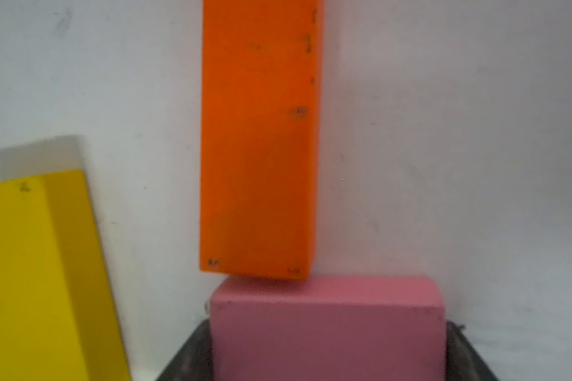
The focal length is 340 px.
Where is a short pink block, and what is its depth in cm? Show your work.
Location: (328, 342)
Edge pixels: (213, 343), (444, 346)
Size in the image = √((444 − 213)² + (346 − 343)²) = 231 px
Physical size ≈ 5.6 cm
Distance = focal length × physical size / size in the image = 340 × 5.6 / 231 = 8.2 cm
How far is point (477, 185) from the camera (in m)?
0.088
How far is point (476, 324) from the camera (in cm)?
9.1
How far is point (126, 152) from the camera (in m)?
0.093
